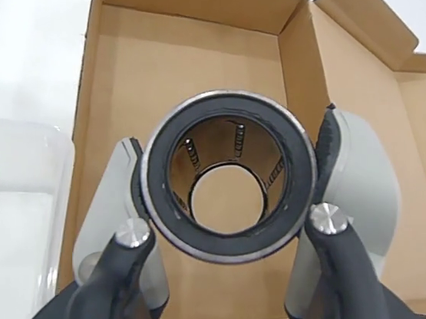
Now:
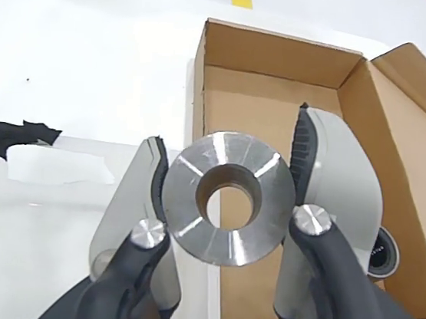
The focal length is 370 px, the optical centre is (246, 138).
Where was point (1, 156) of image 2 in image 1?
out of view
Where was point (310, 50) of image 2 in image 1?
out of view
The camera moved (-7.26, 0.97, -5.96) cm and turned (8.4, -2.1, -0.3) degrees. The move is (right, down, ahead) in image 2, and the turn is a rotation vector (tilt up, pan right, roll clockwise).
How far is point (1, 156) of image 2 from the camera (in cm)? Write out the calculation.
In image 1: out of view, so can't triangulate
Depth by eye ≈ 25.7 cm
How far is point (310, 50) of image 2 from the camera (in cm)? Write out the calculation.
In image 1: out of view, so can't triangulate
Depth by eye ≈ 46.5 cm
